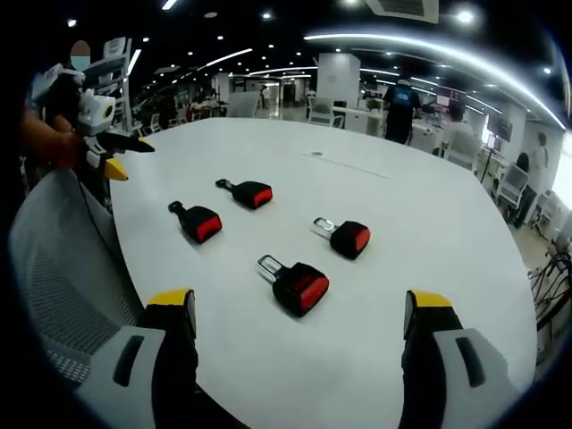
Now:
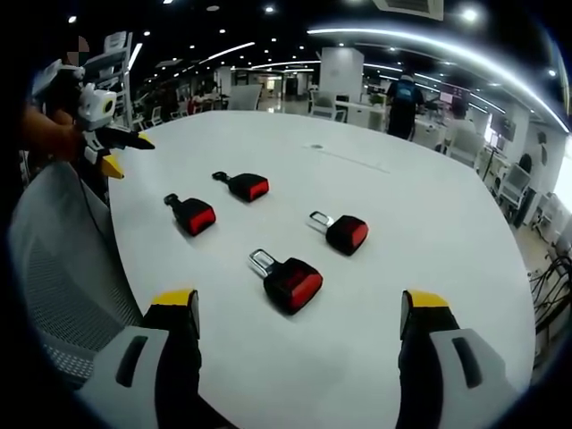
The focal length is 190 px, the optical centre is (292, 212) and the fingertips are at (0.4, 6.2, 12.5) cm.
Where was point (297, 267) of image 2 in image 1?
[304, 271]
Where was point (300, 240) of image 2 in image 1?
[305, 246]
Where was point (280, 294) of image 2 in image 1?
[290, 297]
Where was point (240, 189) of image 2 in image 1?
[244, 196]
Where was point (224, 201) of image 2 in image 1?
[229, 209]
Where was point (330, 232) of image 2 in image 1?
[334, 238]
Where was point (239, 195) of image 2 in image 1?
[243, 202]
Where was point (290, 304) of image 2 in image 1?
[299, 307]
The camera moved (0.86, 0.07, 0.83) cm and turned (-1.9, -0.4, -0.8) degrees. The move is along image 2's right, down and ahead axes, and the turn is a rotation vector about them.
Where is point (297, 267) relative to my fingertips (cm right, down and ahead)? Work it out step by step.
Match in image 1: (304, 271)
Lens distortion: small
Corrected for the turn = (304, 271) rotated by (1.9, 0.4, 0.8) degrees = (304, 264)
Disparity in x = 304 − 297 = 7 px, too small to triangulate
Depth ≈ 19.4 cm
Right of the camera ≈ 0.5 cm
Down from the camera ≈ 5.9 cm
Offset = (right, down, depth) − fingertips = (0.5, 5.9, 19.4) − (0.4, 6.2, 12.5) = (0.1, -0.3, 6.9) cm
Between the fingers? no
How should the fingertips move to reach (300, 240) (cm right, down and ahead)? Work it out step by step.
Match in image 1: (305, 246)
Lens distortion: small
Corrected for the turn = (305, 246) rotated by (1.9, 0.4, 0.8) degrees = (306, 240)
Disparity in x = 306 − 300 = 6 px, too small to triangulate
Depth ≈ 26.2 cm
Right of the camera ≈ 1.2 cm
Down from the camera ≈ 4.0 cm
Offset = (right, down, depth) − fingertips = (1.2, 4.0, 26.2) − (0.4, 6.2, 12.5) = (0.8, -2.2, 13.7) cm
Between the fingers? no
